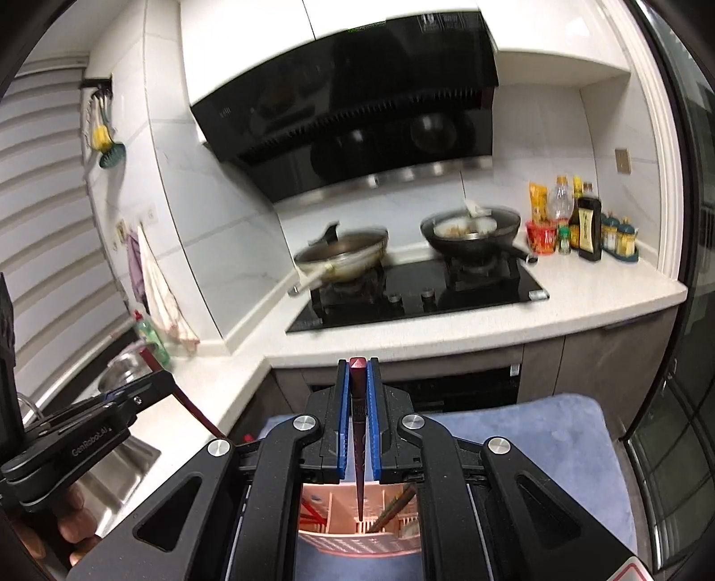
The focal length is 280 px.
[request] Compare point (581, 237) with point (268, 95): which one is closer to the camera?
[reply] point (268, 95)
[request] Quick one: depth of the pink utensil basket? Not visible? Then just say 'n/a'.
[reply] 202 mm
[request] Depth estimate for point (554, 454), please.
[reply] 314 mm
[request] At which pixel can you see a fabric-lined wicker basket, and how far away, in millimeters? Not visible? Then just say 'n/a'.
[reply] n/a
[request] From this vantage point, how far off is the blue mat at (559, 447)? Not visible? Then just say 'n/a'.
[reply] 320 mm
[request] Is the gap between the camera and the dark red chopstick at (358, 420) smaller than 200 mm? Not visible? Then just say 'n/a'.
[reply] yes
